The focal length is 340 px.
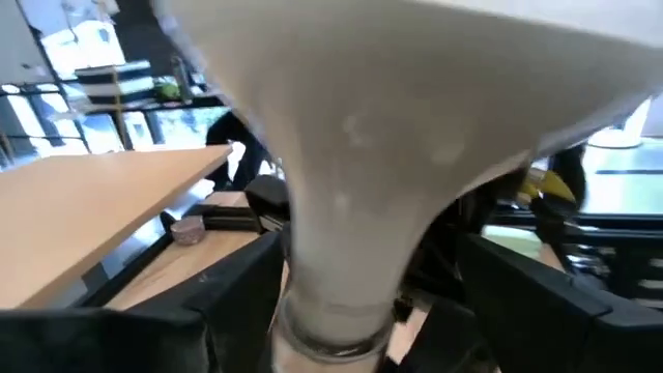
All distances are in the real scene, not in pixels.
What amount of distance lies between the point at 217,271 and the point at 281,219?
0.104 meters

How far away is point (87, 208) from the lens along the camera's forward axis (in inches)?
29.21

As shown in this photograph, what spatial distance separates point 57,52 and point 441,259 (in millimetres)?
4351

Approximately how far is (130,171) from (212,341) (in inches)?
41.72

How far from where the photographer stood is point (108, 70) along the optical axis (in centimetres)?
207.1

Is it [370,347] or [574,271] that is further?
[574,271]

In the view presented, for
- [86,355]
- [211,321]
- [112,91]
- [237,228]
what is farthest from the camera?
[112,91]

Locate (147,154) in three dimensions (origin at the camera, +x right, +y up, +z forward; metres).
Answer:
(-0.614, 0.114, 1.095)

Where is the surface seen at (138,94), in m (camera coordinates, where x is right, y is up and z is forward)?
(-1.318, 0.637, 2.234)

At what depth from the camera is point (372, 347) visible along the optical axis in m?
0.100

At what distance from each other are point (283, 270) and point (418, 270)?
74mm

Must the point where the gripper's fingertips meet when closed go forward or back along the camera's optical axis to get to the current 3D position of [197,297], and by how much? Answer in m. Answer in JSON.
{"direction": "back", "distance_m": 0.045}

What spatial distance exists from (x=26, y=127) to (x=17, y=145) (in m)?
0.186

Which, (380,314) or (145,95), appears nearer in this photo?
(380,314)

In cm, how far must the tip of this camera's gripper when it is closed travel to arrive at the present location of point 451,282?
6.3

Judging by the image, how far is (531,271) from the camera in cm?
7.5

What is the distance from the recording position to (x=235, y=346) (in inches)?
2.81

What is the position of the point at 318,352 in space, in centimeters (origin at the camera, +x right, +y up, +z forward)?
(-0.5, -5.1, 10.4)

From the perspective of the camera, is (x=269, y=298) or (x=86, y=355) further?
(x=269, y=298)

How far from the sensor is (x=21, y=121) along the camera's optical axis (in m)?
3.081

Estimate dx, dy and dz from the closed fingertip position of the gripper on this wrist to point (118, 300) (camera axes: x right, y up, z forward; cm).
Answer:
(-37.6, -16.9, 45.3)

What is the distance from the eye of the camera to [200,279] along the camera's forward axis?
0.238 ft

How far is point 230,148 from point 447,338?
103.1cm

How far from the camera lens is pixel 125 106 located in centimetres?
219.3

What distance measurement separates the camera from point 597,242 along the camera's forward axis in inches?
22.80

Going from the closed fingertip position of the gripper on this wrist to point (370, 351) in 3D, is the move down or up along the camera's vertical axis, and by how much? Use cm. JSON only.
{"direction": "down", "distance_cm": 2.9}

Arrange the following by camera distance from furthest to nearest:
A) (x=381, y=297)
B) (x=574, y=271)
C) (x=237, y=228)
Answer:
(x=237, y=228), (x=574, y=271), (x=381, y=297)
